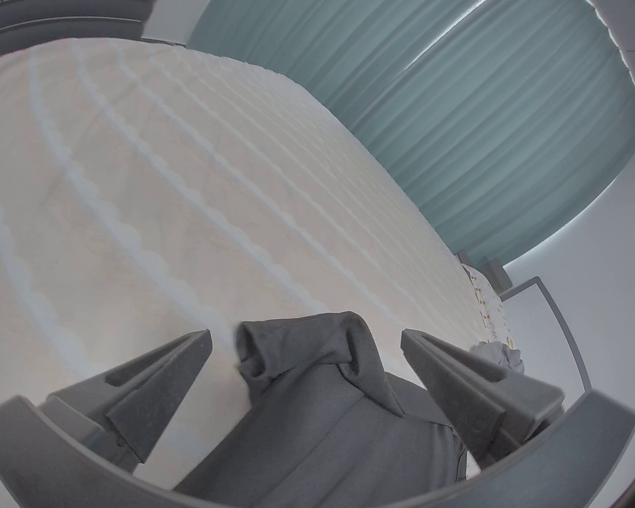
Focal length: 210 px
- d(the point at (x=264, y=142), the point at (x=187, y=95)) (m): 0.154
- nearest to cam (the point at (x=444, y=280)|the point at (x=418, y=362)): point at (x=418, y=362)
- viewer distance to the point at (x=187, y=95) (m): 0.235
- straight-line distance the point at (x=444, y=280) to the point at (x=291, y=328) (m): 0.705
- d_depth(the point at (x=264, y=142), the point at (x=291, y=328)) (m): 0.154
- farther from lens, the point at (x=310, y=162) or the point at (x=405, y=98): point at (x=405, y=98)
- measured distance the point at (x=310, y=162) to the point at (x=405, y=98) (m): 1.154
